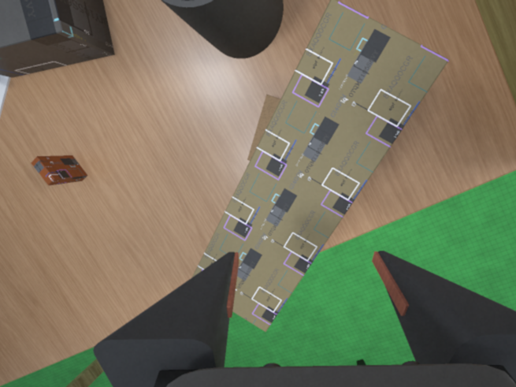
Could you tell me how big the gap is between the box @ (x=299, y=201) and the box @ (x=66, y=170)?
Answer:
0.251 m
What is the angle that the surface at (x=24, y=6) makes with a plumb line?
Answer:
90°
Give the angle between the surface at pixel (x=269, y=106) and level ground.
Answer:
0°
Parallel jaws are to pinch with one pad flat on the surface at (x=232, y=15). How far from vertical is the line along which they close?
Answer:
90°
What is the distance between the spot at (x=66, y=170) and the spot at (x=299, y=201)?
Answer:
0.362 m
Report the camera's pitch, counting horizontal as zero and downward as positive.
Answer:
73°
